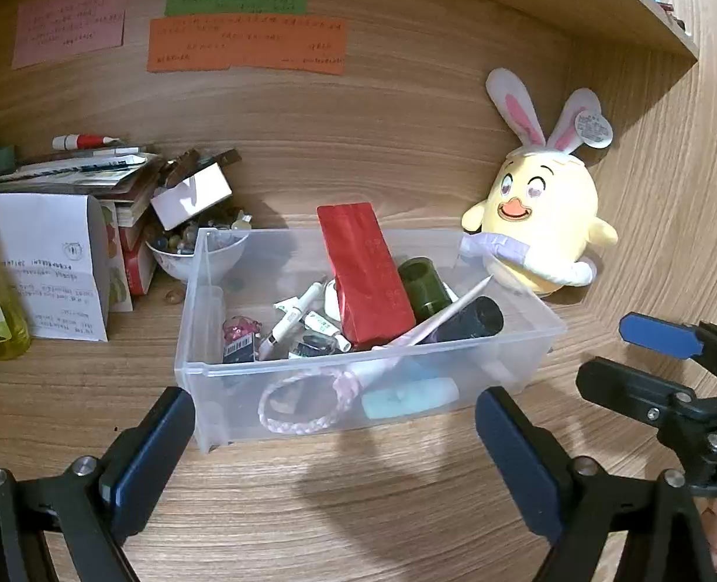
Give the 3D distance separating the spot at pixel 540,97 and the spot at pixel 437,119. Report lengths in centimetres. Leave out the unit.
16.9
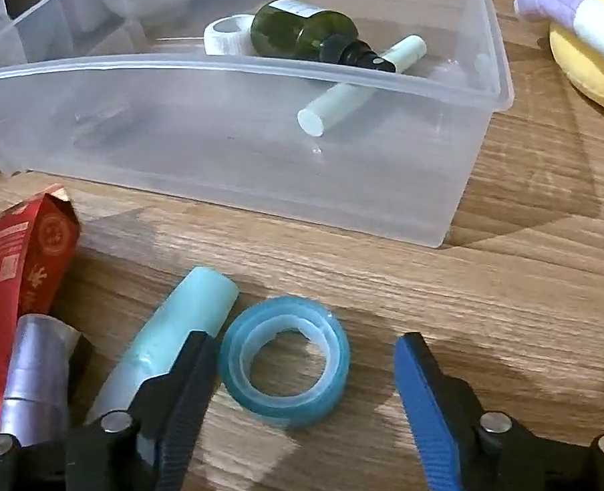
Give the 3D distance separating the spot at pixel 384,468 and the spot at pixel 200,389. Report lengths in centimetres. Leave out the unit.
6.1
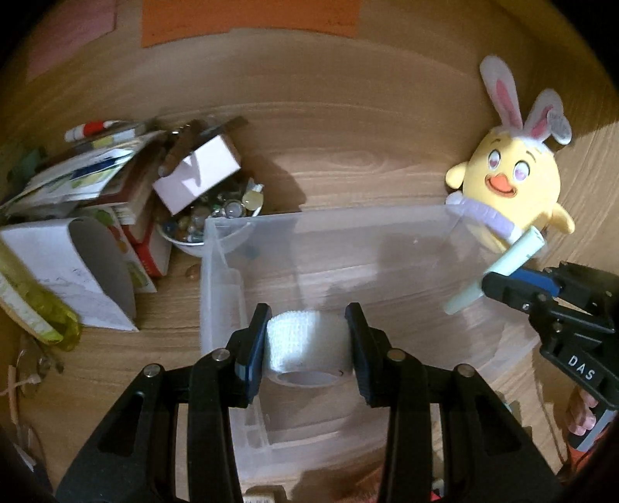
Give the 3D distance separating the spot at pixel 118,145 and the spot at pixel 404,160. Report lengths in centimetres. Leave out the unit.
32.3
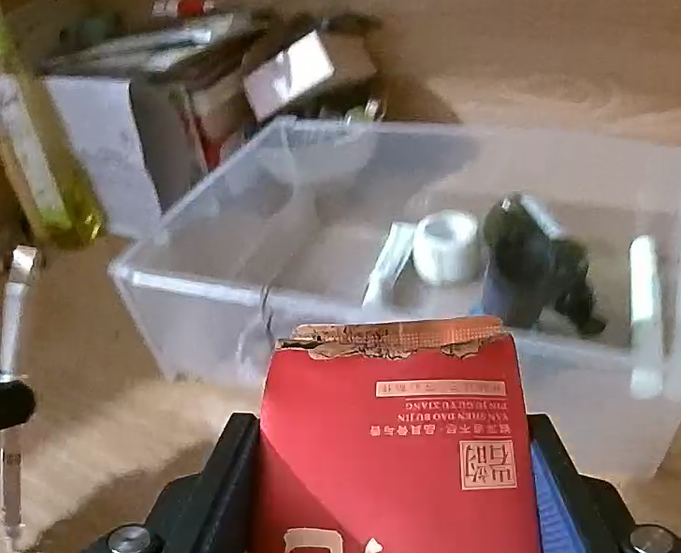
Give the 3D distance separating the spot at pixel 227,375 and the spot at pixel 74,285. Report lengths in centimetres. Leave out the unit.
19.7
